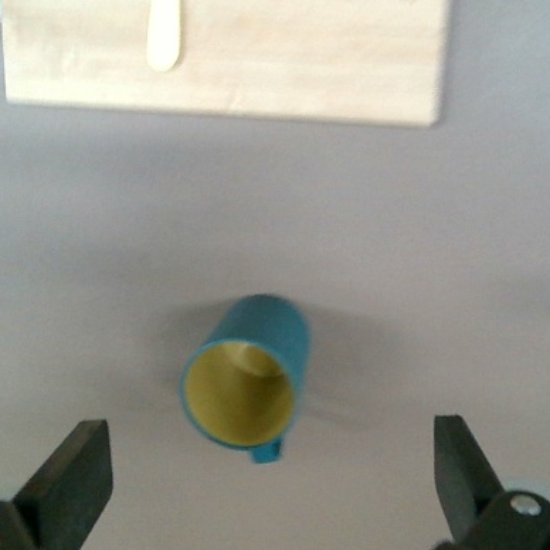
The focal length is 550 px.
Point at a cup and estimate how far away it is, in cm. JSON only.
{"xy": [268, 438], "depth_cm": 37.8}
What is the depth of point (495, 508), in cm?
10.6
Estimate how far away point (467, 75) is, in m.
0.393
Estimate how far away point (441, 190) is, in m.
0.414
